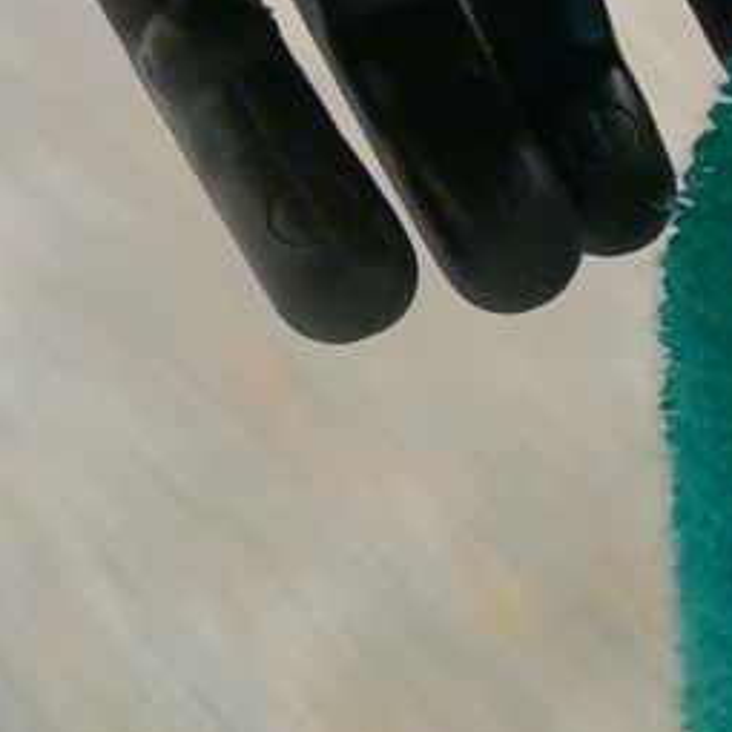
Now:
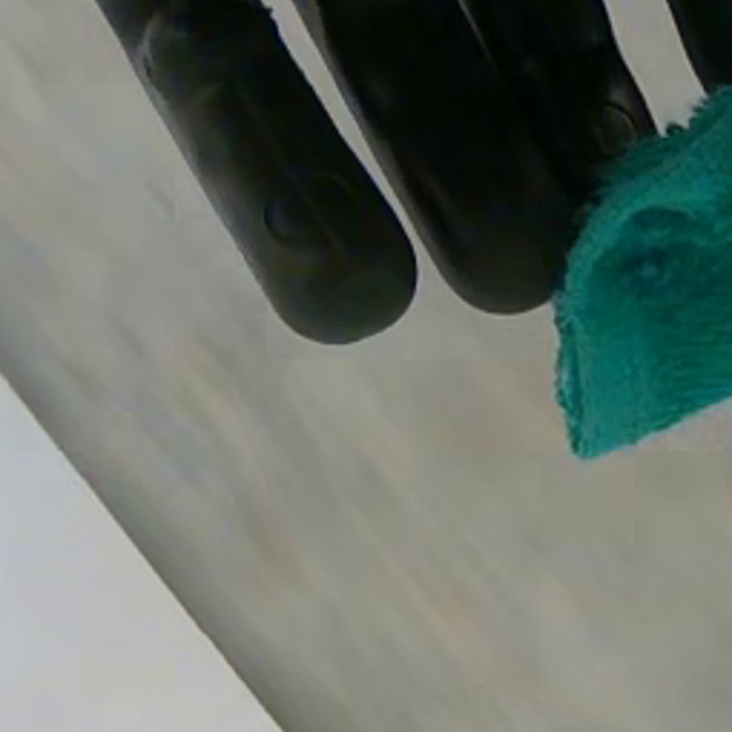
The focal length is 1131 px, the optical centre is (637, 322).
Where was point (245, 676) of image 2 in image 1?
out of view
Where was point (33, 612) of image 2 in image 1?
out of view
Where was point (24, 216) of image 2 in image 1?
[82, 728]
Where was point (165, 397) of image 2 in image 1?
out of view
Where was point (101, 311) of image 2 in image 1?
out of view
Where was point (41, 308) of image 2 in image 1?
out of view
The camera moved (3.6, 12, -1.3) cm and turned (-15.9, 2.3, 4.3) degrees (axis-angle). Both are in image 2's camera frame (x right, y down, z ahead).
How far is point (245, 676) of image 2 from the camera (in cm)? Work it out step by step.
In image 1: out of view, so can't triangulate
Depth ≈ 59.0 cm
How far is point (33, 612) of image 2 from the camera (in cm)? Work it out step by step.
In image 1: out of view, so can't triangulate
Depth ≈ 47.9 cm
